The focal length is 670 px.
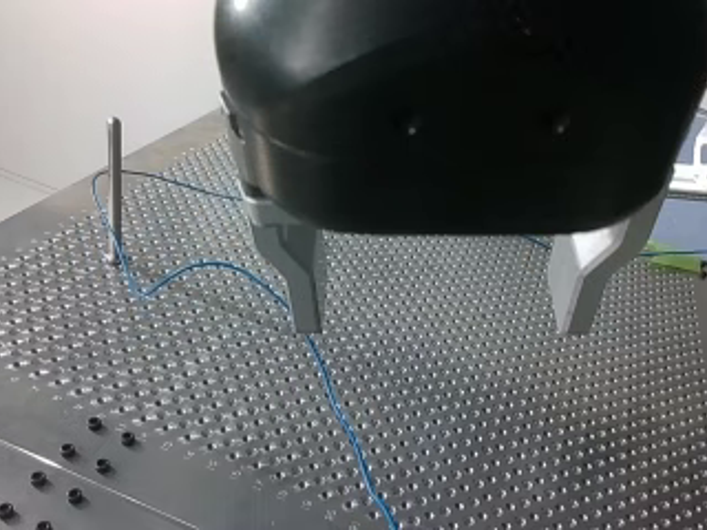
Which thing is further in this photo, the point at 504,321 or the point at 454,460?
the point at 504,321

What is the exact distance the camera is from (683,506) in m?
0.57

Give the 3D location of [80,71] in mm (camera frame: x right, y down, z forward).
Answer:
(-692, -491, 1776)

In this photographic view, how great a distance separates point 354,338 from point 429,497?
0.20 m

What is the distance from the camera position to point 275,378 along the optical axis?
61.6cm

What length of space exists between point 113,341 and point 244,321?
12.2 centimetres

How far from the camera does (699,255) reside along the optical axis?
994 mm

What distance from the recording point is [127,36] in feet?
5.50

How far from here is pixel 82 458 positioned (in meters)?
0.51

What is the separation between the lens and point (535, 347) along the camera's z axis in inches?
28.64

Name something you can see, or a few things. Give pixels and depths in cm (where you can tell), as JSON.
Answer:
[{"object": "blue cable", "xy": [325, 383]}, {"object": "upright post", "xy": [113, 188], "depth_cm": 67.0}]

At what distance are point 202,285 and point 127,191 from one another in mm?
204

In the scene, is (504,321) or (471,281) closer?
(504,321)

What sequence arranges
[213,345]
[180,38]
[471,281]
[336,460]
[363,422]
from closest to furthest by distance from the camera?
1. [336,460]
2. [363,422]
3. [213,345]
4. [471,281]
5. [180,38]

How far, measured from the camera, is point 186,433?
546mm

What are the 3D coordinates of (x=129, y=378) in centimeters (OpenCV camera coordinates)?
(-19.1, 9.8, 58.5)

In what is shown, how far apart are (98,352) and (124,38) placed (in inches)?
50.58

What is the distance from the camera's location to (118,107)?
1787mm
